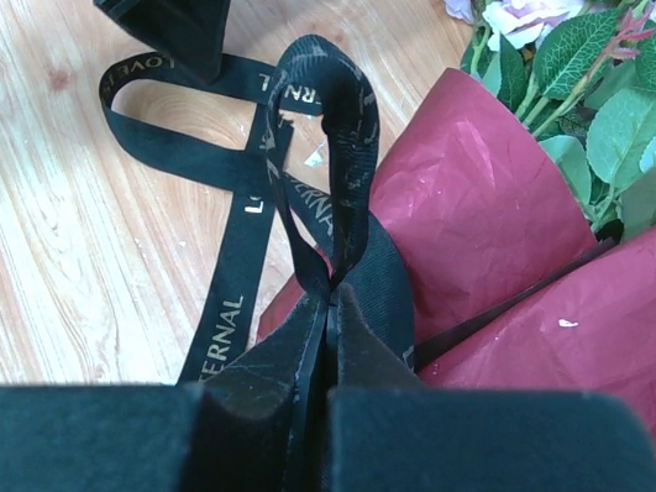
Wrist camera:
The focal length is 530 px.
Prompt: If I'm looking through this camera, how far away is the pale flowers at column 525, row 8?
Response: Looks like 0.272m.

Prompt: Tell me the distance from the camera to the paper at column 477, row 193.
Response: Roughly 0.202m.

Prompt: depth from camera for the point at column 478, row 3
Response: Roughly 0.302m from the viewpoint.

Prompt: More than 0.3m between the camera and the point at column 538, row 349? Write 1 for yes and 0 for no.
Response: 0

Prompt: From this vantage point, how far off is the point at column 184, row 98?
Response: Somewhere near 0.323m.

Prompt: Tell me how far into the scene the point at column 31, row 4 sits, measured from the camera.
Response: Close to 0.358m.

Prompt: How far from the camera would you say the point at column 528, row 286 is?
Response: I'd say 0.201m.

